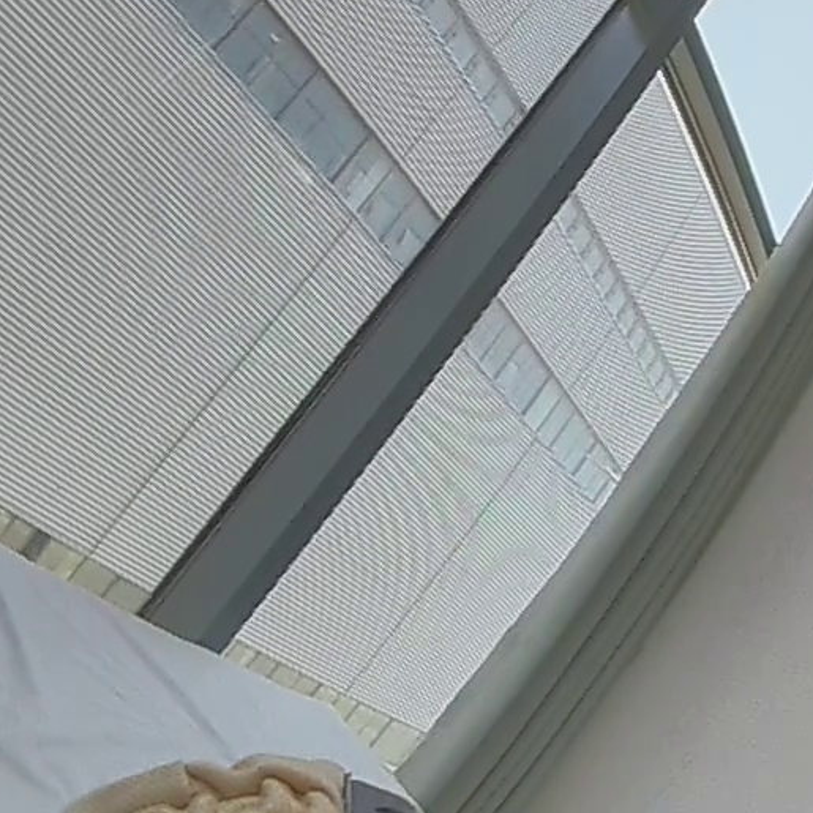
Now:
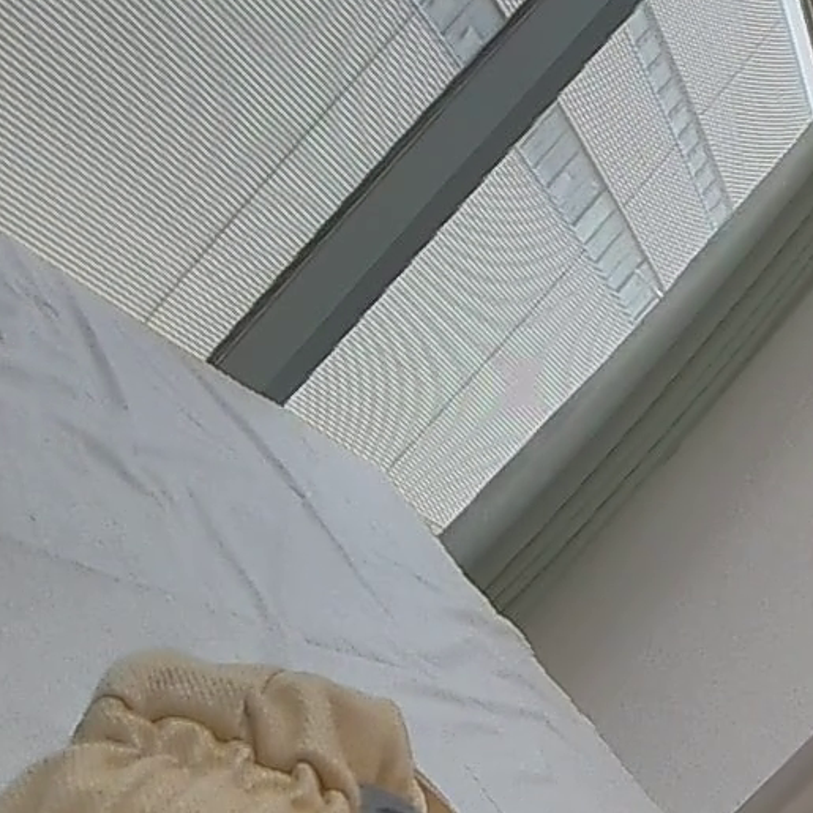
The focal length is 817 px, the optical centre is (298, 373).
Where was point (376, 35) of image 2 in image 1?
[317, 245]
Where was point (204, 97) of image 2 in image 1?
[132, 332]
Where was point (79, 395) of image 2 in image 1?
out of view
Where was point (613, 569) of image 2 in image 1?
[593, 772]
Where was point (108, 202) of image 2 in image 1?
[37, 442]
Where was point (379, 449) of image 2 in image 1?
[336, 673]
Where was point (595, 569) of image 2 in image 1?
[575, 774]
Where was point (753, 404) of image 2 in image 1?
[722, 588]
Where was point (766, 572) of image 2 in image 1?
[752, 761]
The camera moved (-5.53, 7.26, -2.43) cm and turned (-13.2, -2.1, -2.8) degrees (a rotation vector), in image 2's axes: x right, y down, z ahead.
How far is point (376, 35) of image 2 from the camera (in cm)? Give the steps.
In image 1: (317, 245)
Lens distortion: too large to triangulate
Depth by eye ≈ 134.3 cm
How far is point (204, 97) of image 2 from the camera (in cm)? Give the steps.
In image 1: (132, 332)
Lens distortion: too large to triangulate
Depth by eye ≈ 125.4 cm
